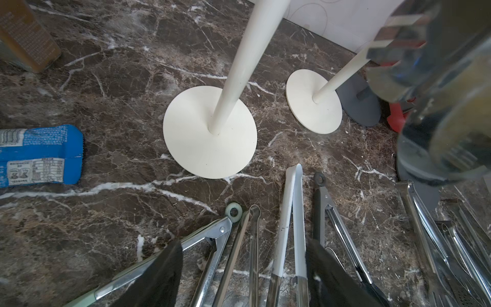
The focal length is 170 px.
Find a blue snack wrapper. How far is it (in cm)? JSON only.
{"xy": [41, 154], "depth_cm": 17.3}
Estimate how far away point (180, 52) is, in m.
0.280
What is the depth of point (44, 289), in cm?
15.7
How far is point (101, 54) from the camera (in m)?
0.236
